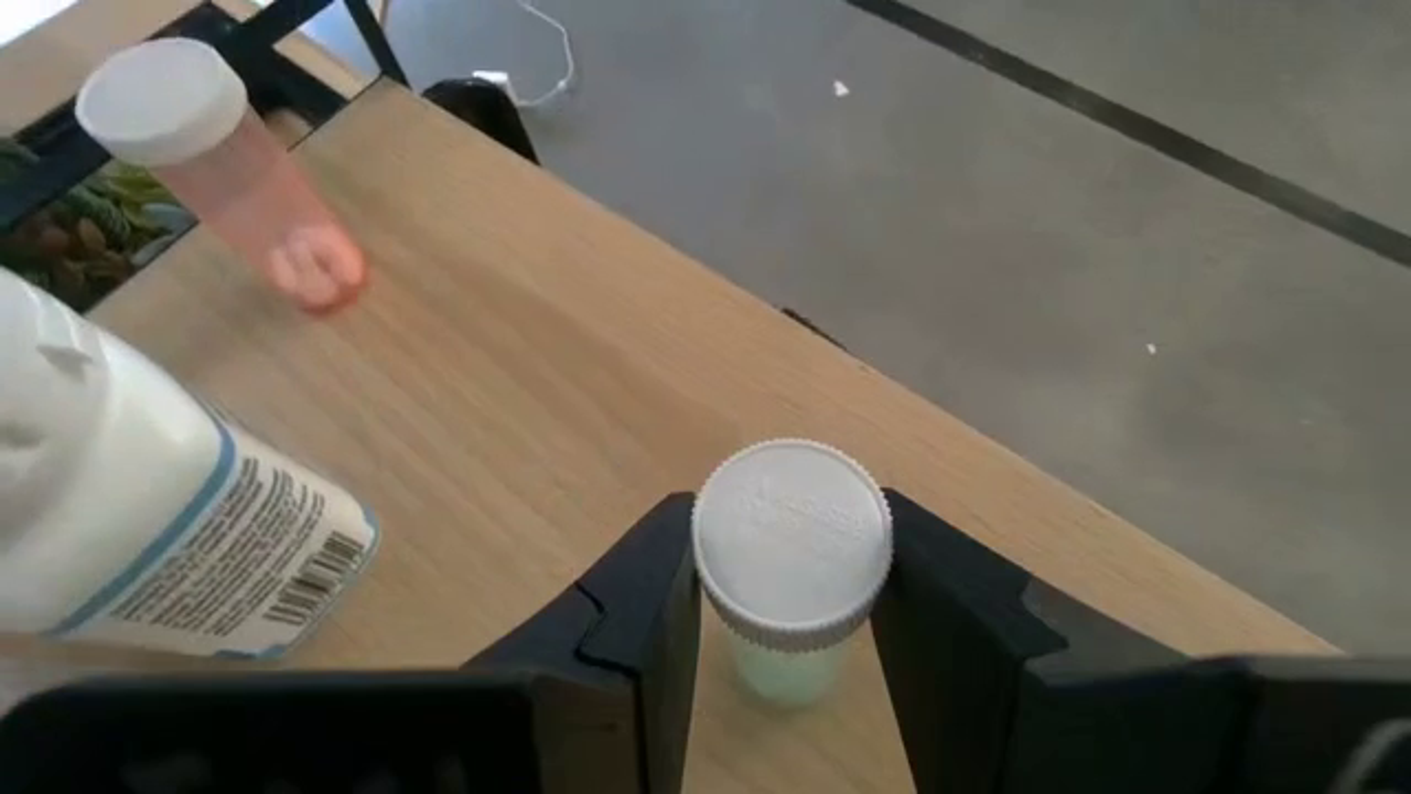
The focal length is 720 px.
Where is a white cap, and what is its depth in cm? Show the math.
Position in the image: (790, 537)
Edge pixels: (792, 440), (792, 649)
Size in pixels = 649 - 440 = 209 px
True size ~ 2.6 cm
Depth = focal length * true size / size in pixels = 720 * 2.6 / 209 = 9.0 cm
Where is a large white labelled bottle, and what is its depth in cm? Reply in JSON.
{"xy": [133, 519], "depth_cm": 9.8}
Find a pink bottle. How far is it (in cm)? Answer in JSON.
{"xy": [232, 177], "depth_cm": 14.1}
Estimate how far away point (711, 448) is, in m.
0.166
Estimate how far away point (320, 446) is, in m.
0.167
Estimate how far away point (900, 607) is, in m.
0.085
